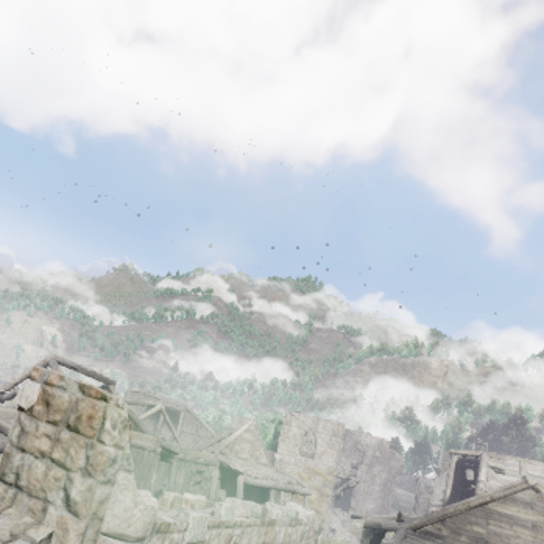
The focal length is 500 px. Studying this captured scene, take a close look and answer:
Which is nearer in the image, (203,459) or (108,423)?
(108,423)

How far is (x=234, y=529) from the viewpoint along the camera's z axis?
8.61 metres

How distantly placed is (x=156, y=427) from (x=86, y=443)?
183 ft

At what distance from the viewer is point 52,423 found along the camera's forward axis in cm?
482

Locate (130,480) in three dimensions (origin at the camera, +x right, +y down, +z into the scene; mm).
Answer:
(-1438, 2128, 4710)

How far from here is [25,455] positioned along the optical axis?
4.76 meters

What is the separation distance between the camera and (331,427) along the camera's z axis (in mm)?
51004

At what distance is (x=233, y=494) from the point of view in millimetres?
33706

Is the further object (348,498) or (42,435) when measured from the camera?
(348,498)

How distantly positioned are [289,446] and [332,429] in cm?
484

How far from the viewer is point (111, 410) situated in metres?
4.69

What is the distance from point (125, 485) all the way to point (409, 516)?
2375cm

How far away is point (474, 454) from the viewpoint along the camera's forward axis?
1604 inches

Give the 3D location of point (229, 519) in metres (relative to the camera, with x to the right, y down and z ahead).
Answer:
(-0.78, 4.40, 8.41)

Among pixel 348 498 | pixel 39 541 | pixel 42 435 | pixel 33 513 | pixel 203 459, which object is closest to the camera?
pixel 39 541

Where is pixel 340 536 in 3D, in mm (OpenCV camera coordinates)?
(6594, 27206, 49922)

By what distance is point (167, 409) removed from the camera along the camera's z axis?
57.6 metres

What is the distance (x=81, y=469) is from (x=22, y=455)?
0.79m

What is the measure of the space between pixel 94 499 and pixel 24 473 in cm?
90

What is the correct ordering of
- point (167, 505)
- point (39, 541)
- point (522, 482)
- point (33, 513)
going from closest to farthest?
point (39, 541) → point (33, 513) → point (167, 505) → point (522, 482)

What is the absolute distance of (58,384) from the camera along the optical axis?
499 centimetres

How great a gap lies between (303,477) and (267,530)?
4228 centimetres
